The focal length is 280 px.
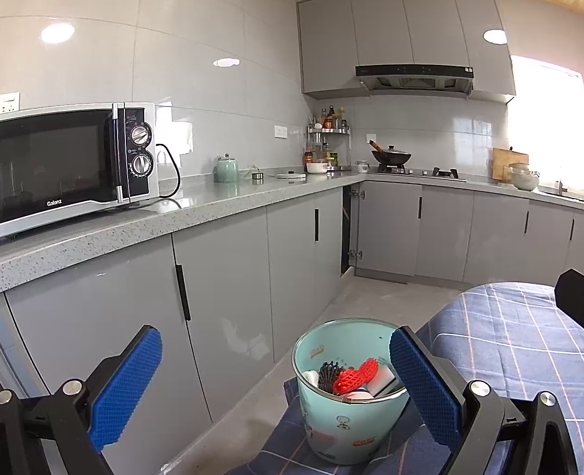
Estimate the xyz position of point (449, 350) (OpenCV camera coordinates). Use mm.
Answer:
(251, 173, 373)

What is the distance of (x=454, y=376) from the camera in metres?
0.071

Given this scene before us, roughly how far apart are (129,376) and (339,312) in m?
1.670

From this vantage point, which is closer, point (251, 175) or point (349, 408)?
point (349, 408)

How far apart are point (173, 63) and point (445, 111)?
2.096 m

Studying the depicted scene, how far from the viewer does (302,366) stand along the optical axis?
45.5 cm

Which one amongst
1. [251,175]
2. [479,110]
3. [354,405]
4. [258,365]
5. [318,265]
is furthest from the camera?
[479,110]

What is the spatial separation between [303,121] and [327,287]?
57.81 inches

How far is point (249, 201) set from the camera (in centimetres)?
79.5

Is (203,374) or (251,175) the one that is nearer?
(203,374)

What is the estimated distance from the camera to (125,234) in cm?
46.7

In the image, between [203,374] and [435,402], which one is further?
[203,374]

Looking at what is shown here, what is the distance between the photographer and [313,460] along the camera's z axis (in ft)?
1.354

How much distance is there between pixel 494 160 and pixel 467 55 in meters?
0.869

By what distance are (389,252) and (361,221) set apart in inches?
11.93

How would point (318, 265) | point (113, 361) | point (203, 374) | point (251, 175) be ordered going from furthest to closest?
point (251, 175), point (318, 265), point (203, 374), point (113, 361)

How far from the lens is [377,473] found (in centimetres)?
26.9

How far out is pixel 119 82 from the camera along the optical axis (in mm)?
877

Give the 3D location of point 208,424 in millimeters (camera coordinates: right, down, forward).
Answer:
(-268, 616, 763)

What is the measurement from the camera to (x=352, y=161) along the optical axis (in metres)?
2.493

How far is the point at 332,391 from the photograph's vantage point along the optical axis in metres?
0.427

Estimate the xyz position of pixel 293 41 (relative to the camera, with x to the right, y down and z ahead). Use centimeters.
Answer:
(3.8, -166.4, 200.0)

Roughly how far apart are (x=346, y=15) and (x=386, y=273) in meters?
2.162
